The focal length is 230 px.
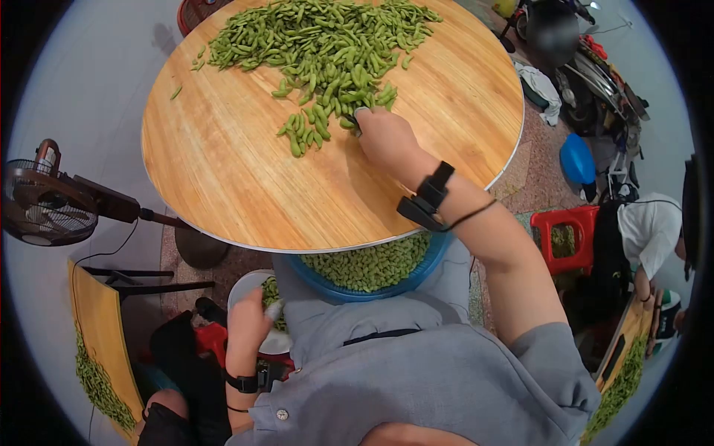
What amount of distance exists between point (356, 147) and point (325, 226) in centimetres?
14.3

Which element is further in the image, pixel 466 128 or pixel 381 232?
pixel 466 128

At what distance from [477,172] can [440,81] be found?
0.727 feet

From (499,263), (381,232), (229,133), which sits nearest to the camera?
(499,263)

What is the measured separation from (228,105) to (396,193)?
1.313ft

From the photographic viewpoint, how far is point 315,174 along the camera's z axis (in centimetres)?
36.9

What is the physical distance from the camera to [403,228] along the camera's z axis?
350mm

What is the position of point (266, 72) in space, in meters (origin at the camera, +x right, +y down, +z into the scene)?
(-0.199, -0.321, 0.419)

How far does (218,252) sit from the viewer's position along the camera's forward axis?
1.09m

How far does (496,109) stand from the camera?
408 mm

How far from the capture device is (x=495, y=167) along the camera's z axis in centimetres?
37.7

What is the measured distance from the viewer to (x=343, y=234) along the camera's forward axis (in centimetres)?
35.1

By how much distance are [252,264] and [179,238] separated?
56.0cm

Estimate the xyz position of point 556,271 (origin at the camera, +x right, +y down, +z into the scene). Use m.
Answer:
(1.248, 0.358, 0.947)

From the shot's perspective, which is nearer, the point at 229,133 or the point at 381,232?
the point at 381,232

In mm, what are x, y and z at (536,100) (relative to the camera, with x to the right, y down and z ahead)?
(1489, -926, 1230)

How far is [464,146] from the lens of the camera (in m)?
0.38

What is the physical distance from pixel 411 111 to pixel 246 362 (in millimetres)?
523

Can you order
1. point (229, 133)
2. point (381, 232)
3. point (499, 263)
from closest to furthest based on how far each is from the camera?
point (499, 263)
point (381, 232)
point (229, 133)

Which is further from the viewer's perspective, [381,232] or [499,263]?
[381,232]

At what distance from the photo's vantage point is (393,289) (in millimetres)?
491

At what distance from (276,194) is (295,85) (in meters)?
0.24

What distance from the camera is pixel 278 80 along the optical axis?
0.41 m
